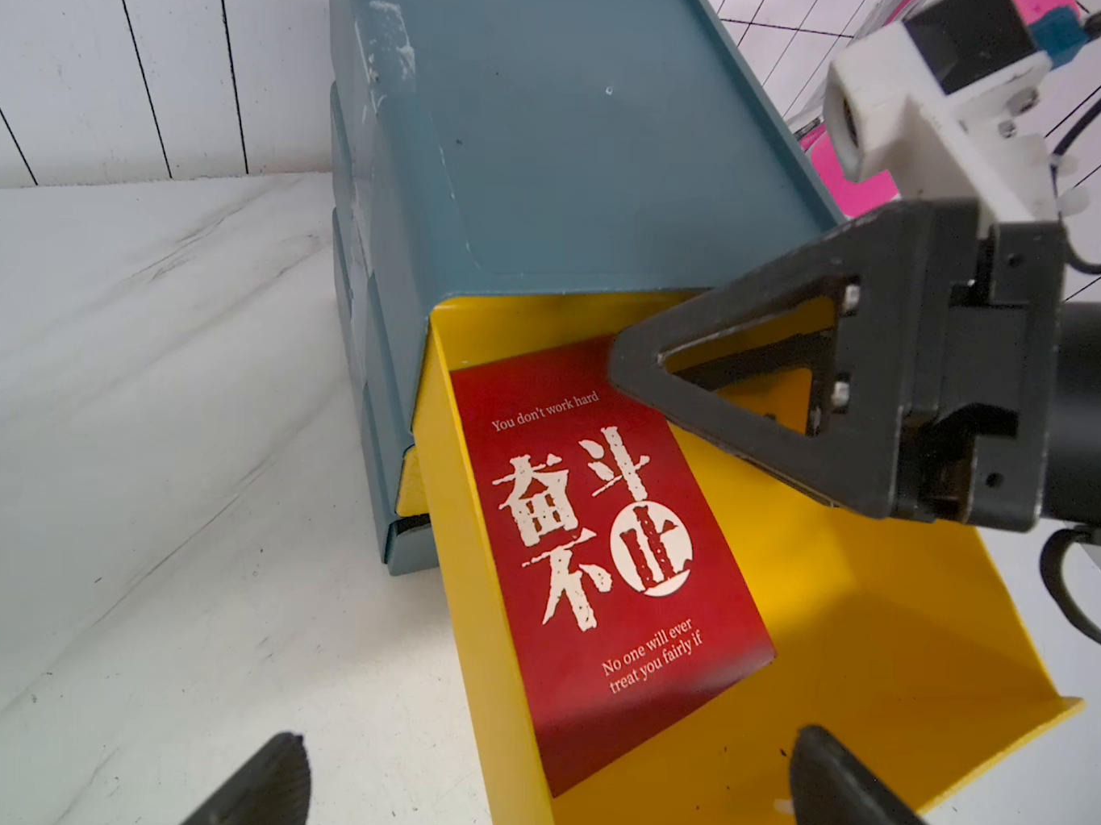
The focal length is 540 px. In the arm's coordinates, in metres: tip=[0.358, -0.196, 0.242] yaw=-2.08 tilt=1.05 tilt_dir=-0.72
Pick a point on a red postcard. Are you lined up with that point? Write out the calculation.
Red postcard: pixel (636, 627)
Spot straight below the gripper: (385, 778)
Offset right in the image ~ 0.063 m
Offset up in the image ~ 0.041 m
Image right, in the arm's axes = (cos(yaw), sin(yaw)) = (cos(-2.08), sin(-2.08)) = (-0.487, -0.873)
Image up, in the arm's axes = (-sin(yaw), cos(yaw)) = (0.873, -0.487)
Move = offset right * image right + offset up * image up = 0.063 * (-0.487, -0.873) + 0.041 * (0.873, -0.487) = (0.005, -0.075) m
Target = tip + move = (0.358, -0.196) + (0.005, -0.075) = (0.363, -0.271) m
Length of the move = sqrt(0.005**2 + (-0.075)**2) = 0.075 m
Lined up (within 0.02 m)? 0.075 >= 0.02, so no
